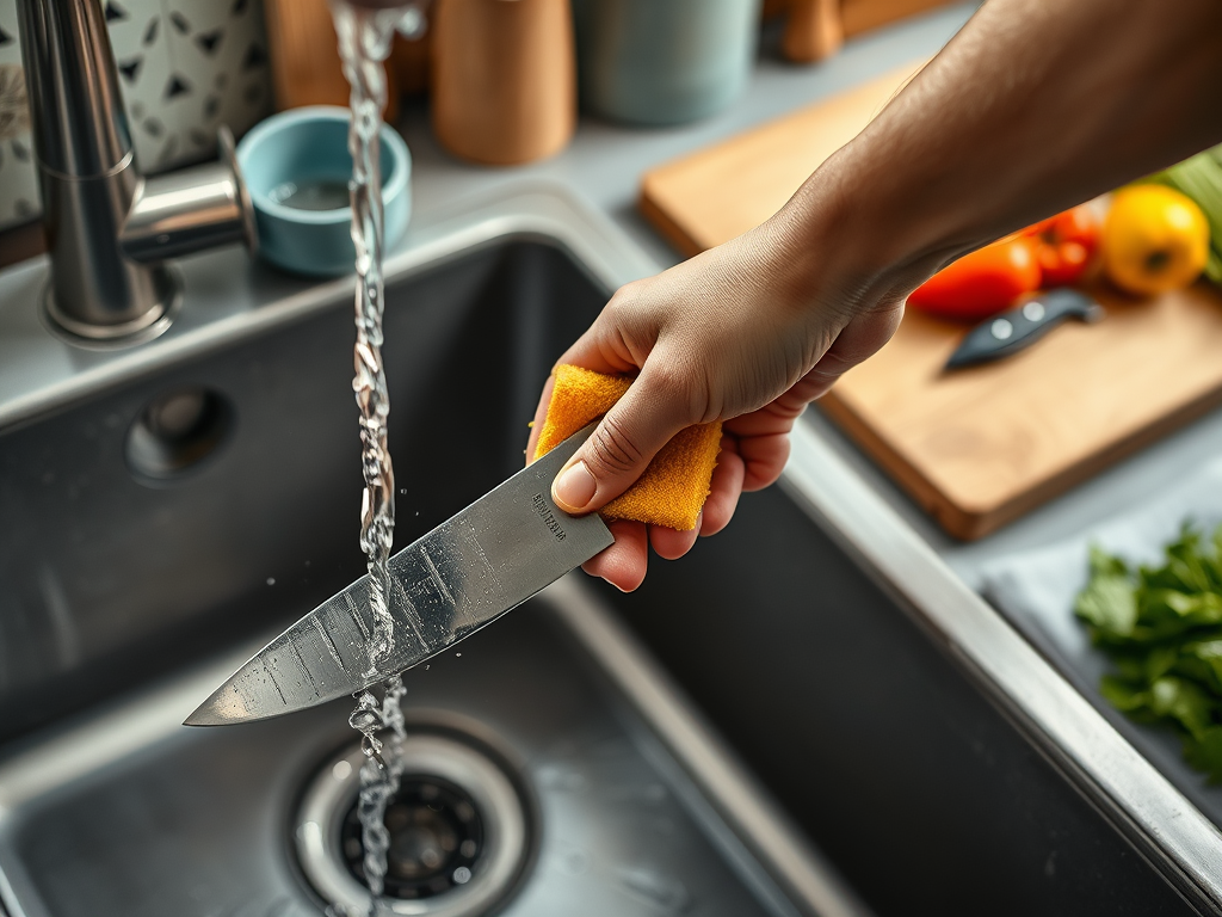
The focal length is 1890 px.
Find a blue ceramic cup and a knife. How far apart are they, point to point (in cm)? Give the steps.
Blue ceramic cup: pixel (315, 189), depth: about 97.0 cm
Knife: pixel (420, 599), depth: about 80.2 cm
Gap in the image plane: about 21.0 cm
Depth gap = 97.0 - 80.2 = 16.8 cm
Total distance = sqrt(gap in the image plane^2 + depth gap^2) = sqrt(21.0^2 + 16.8^2) = 26.9 cm
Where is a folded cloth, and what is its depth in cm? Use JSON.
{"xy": [661, 477], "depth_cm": 82.3}
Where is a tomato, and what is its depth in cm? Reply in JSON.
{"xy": [981, 282], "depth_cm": 95.4}
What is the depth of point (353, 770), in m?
0.98
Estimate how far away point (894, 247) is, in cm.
75.0
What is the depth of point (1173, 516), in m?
0.91
